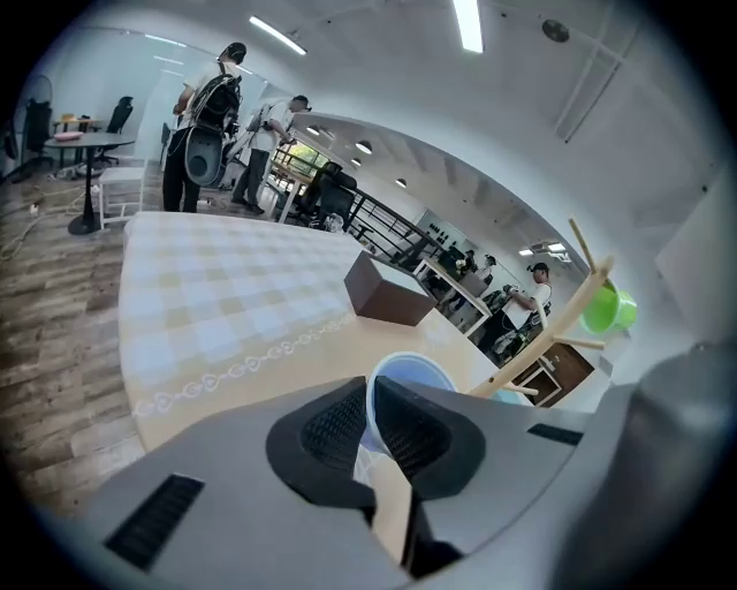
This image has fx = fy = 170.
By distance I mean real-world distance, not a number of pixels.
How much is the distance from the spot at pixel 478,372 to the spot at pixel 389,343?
Roughly 36.2 cm.
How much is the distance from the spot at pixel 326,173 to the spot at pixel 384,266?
Roughly 228.1 cm.
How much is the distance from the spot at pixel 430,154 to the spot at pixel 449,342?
Roughly 487.7 cm.
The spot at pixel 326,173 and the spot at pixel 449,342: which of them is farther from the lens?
the spot at pixel 326,173
